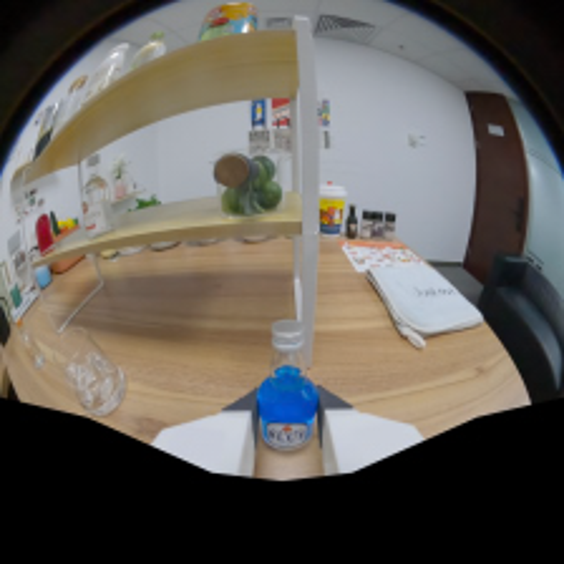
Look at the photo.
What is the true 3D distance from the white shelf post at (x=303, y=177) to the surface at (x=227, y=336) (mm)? ~220mm
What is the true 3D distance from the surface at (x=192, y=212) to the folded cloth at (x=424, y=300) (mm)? ~348mm
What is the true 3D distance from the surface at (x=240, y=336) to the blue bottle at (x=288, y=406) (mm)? ~191mm
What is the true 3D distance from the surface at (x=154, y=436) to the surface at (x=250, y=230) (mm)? ~212mm
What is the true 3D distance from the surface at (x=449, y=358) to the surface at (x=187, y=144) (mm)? ~2240mm
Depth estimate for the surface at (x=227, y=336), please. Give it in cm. ~27.9cm
